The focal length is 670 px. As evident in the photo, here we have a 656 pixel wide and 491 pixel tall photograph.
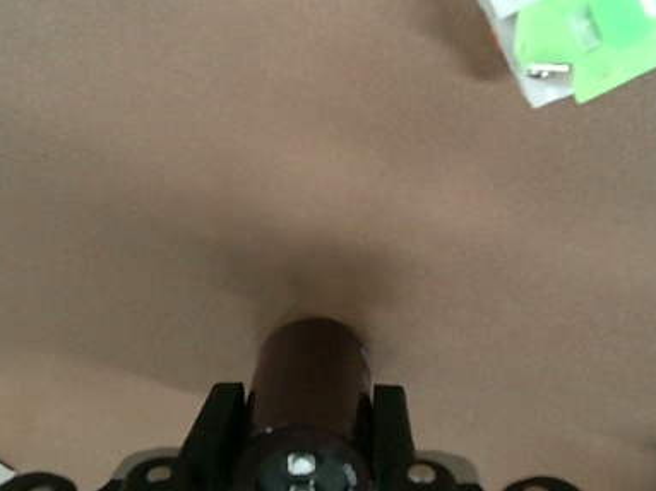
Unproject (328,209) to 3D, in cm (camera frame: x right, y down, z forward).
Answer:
(0.0, -0.9, 15.5)

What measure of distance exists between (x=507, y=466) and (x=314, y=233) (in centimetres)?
8.5

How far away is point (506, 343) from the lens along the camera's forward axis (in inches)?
6.53

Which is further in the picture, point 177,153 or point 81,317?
point 81,317

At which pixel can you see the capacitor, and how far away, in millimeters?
(307,421), 136 millimeters

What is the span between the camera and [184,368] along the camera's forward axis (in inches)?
7.02

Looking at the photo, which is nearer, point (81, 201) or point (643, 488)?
point (81, 201)

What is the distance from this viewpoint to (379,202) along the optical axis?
0.500ft

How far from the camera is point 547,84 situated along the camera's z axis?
11.1 cm

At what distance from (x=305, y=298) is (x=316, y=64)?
2.28 inches

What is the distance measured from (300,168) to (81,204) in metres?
0.05

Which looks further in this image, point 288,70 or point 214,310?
point 214,310

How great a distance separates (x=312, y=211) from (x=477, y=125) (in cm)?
4.2

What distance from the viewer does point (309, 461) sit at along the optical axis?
0.14 m

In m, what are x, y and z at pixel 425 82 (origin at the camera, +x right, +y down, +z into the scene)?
(0.021, -0.035, 0.139)

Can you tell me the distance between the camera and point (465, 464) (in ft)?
0.47

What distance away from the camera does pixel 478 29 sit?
133 millimetres

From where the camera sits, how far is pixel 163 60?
0.14m
